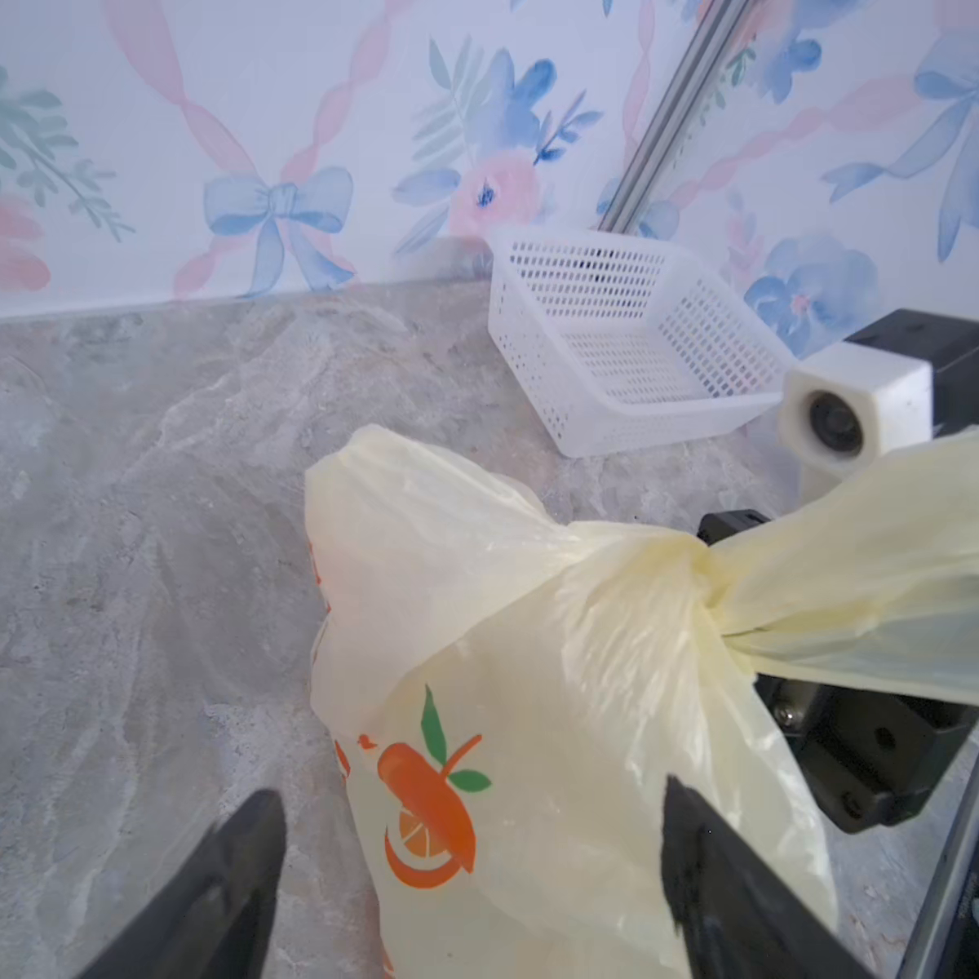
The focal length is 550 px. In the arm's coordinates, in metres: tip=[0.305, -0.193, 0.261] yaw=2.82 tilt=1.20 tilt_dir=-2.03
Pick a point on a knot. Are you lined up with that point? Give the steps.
Knot: at (701, 575)
Spot straight below the gripper: (311, 934)
Offset right in the picture ~ 0.062 m
Offset up in the picture ~ 0.055 m
Picture right, in the arm's axes = (cos(yaw), sin(yaw)) = (cos(2.82), sin(2.82)) = (-0.949, 0.316)
Picture up, in the arm's axes = (-sin(yaw), cos(yaw)) = (-0.316, -0.949)
Move = offset right * picture right + offset up * picture up = 0.062 * (-0.949, 0.316) + 0.055 * (-0.316, -0.949) = (-0.076, -0.033) m
Target = tip + move = (0.305, -0.193) + (-0.076, -0.033) = (0.229, -0.226) m
Length of the move = sqrt((-0.076)**2 + (-0.033)**2) = 0.083 m
Lined up (within 0.02 m)? 0.083 >= 0.02, so no
